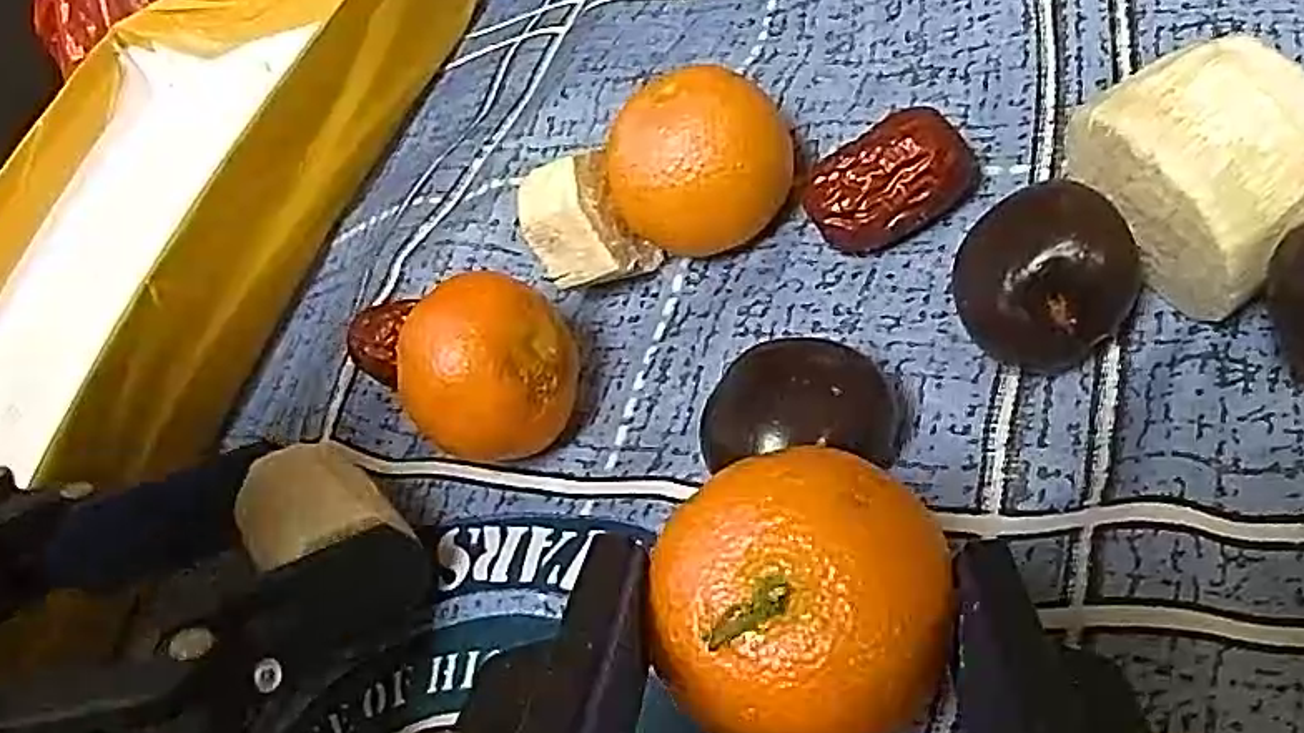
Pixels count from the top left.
Turned upside down by a half turn, would the image show the date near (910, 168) in its right half?
(1) yes
(2) no
2
In image coordinates where y increases downward, which object has the bigger y value: the orange near (800, 589) or the date?
(1) the date
(2) the orange
2
If you cut the picture in two and binned the half without the date, which half, left or right, did you bin?
(1) right
(2) left
2
